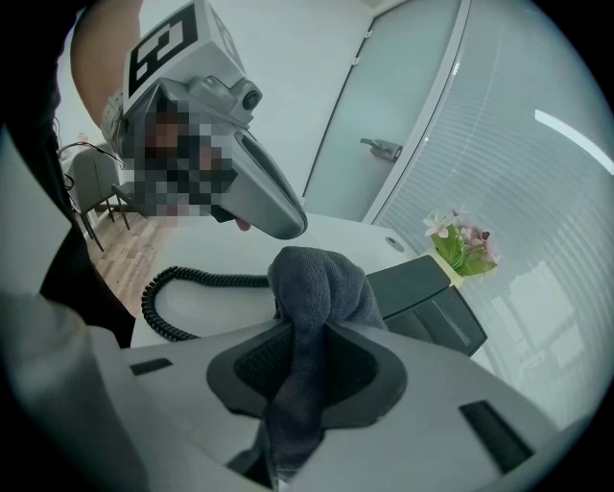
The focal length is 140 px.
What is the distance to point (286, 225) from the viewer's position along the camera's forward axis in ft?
0.33

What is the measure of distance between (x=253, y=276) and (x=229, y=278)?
26 millimetres

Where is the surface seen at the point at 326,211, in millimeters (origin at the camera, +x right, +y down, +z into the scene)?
(135, -238, 1002)

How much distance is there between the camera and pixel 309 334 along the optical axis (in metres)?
0.09

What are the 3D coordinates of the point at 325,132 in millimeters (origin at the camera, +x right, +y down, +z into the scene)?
(156, -972, 1053)

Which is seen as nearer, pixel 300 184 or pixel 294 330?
pixel 294 330

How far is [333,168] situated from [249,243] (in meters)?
0.95

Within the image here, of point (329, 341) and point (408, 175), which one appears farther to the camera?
point (408, 175)

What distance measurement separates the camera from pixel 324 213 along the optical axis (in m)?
1.02

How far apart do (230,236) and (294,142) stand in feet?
4.03

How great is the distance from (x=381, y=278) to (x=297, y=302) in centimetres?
9.3

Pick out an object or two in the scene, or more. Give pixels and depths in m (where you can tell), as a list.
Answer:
- black desk phone [423,299]: 0.112 m
- dark grey cloth [317,280]

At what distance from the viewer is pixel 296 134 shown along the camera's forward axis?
1.03 meters

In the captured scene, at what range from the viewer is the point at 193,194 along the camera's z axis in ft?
0.21

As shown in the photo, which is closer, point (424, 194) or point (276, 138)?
point (424, 194)

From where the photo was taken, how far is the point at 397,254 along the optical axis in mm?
351

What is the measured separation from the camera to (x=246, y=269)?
0.17m

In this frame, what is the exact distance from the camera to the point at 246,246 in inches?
7.84
